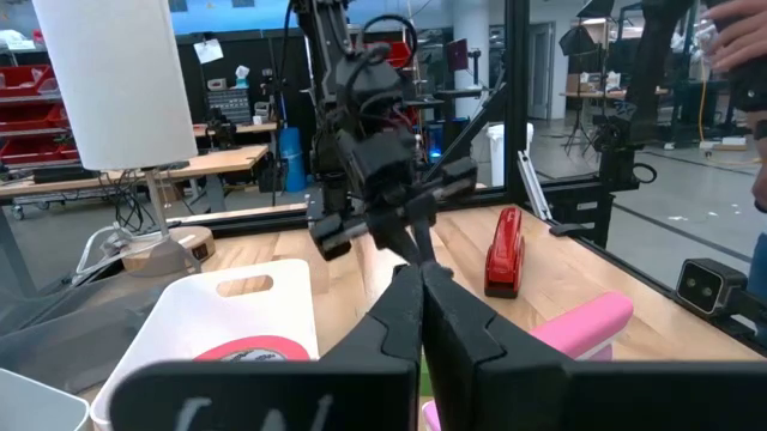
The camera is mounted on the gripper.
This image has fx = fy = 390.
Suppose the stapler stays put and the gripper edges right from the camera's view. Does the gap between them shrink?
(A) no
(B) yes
(B)
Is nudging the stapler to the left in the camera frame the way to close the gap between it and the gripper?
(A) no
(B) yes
(B)
